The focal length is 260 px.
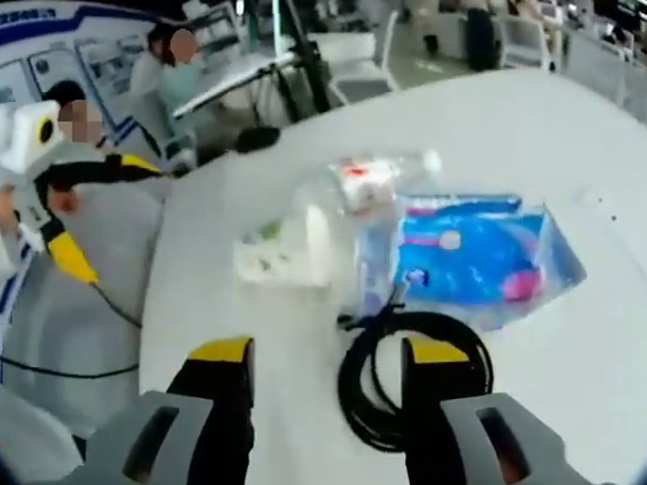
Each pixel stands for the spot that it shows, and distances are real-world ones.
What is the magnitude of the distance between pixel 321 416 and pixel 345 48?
1.994 meters

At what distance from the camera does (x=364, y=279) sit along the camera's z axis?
8.44 inches

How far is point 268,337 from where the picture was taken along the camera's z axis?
221 millimetres

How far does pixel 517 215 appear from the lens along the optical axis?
0.176m

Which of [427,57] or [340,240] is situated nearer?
[340,240]

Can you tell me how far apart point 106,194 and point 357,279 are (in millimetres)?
409

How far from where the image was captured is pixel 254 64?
40.5cm

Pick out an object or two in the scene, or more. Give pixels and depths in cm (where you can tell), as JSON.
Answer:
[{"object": "cable", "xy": [354, 383]}, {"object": "packet", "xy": [473, 254], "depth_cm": 19.1}]

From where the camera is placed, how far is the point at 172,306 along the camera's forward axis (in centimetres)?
27.1

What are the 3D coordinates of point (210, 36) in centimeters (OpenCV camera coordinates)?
(-171.9, -306.8, 272.9)

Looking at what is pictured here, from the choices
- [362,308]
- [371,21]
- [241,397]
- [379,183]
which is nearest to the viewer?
[241,397]

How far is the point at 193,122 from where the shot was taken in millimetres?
1413

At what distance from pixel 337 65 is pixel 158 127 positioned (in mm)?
1294

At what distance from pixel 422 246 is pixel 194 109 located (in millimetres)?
473

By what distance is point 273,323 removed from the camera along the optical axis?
22.9 cm

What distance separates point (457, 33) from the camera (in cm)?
244.3

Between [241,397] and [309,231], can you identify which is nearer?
[241,397]

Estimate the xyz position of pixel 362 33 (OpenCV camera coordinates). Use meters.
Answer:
(0.305, -1.569, 1.491)
